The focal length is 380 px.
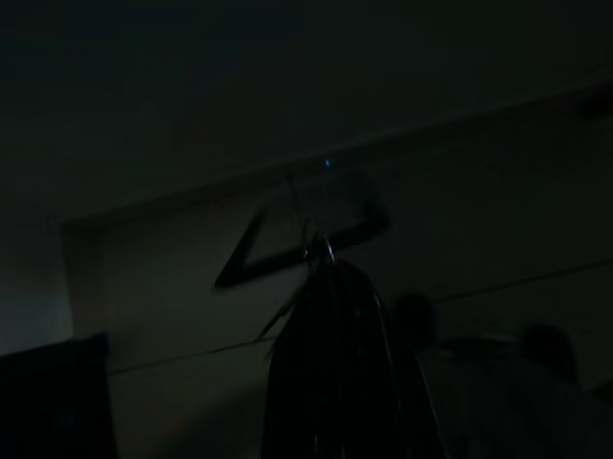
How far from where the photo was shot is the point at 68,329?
2.012 ft

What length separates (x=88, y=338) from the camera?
0.65 m
